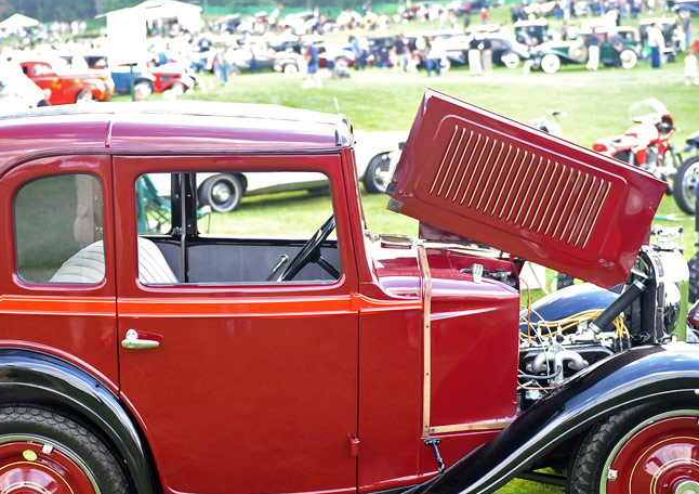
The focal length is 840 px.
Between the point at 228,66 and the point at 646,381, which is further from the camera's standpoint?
the point at 228,66

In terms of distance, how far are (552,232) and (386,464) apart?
1.36m

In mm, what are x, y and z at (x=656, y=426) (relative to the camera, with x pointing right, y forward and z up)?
(1353, 3737, -793)

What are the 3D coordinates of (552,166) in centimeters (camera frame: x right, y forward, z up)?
(95, 403, 38)

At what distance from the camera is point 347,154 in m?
3.64

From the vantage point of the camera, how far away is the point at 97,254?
3535 millimetres

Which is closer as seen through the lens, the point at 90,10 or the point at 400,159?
the point at 400,159

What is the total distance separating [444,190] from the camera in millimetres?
4028

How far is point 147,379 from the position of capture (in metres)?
3.56

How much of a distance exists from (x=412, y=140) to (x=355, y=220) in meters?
0.60

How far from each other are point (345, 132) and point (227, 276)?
1180 millimetres

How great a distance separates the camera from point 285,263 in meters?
4.21

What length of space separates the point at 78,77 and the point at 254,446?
25.8m

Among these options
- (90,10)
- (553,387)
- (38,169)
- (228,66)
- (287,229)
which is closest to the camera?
(38,169)

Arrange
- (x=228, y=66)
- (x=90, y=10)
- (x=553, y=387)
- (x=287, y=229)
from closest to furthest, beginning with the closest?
1. (x=553, y=387)
2. (x=287, y=229)
3. (x=228, y=66)
4. (x=90, y=10)

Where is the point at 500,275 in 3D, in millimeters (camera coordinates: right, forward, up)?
(773, 4345, -150)

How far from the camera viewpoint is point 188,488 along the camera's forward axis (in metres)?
3.70

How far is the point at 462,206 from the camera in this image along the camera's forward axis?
4.04m

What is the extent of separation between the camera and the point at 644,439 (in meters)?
3.76

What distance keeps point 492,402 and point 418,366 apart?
462 mm

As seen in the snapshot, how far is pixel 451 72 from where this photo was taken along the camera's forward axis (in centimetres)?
3497

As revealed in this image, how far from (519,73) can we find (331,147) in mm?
30576

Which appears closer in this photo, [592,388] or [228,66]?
[592,388]
